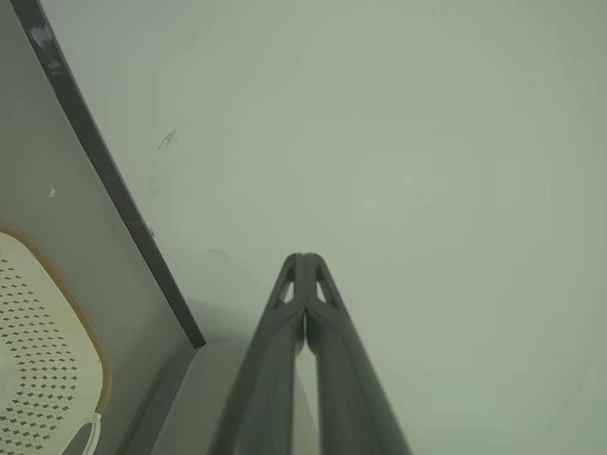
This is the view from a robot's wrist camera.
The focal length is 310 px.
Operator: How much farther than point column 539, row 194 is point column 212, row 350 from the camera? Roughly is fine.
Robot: around 22 centimeters
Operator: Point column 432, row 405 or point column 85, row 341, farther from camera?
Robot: point column 432, row 405
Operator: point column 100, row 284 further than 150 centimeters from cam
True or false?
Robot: false
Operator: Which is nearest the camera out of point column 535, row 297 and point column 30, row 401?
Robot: point column 30, row 401
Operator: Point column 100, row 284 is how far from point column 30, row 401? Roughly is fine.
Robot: around 24 centimeters
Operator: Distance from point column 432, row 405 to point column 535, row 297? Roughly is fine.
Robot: around 50 centimeters
